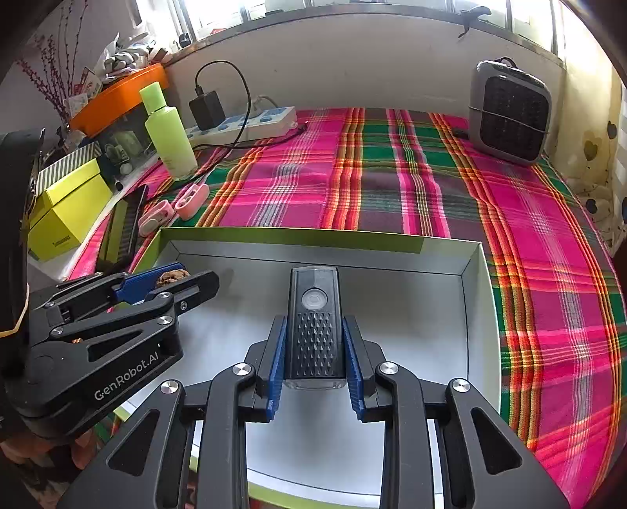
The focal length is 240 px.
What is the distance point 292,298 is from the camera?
0.122 m

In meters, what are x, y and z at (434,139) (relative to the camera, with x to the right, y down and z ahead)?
(0.165, -0.166, 0.264)

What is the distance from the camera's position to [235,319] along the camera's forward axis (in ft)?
0.505

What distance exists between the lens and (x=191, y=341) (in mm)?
149

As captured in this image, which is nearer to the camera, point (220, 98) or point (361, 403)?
point (361, 403)

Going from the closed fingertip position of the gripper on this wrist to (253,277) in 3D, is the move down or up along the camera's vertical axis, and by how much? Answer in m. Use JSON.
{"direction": "up", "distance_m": 0.026}

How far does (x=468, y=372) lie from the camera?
0.347 feet

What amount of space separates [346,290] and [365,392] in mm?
87

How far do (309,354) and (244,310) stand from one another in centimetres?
7.2

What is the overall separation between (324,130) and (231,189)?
6.44 inches

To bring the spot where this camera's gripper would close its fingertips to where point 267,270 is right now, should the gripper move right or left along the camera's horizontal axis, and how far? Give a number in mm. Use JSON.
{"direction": "left", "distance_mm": 33}

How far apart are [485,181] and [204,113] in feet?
1.401

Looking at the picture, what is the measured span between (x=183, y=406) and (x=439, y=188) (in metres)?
0.247

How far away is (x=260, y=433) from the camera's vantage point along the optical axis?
0.108 meters

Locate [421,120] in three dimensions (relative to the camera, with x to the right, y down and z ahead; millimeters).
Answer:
(174, -226, 307)

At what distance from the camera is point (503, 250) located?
0.149 meters

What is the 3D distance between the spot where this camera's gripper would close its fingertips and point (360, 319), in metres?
0.031

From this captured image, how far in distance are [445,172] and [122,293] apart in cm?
30.4

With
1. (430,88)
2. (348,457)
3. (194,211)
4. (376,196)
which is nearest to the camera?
(348,457)

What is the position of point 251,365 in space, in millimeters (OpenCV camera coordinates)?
(-22, 37, 79)

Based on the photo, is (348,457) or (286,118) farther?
(286,118)

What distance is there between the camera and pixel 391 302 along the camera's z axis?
0.143m

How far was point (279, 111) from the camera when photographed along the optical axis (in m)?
0.331

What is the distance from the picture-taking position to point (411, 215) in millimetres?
186

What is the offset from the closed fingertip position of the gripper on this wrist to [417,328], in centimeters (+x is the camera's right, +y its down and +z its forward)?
(6.2, 0.3, 0.1)

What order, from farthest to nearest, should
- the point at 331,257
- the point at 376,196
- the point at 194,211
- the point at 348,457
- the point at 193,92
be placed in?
the point at 193,92 > the point at 194,211 > the point at 376,196 > the point at 331,257 > the point at 348,457

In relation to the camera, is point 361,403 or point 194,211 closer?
point 361,403
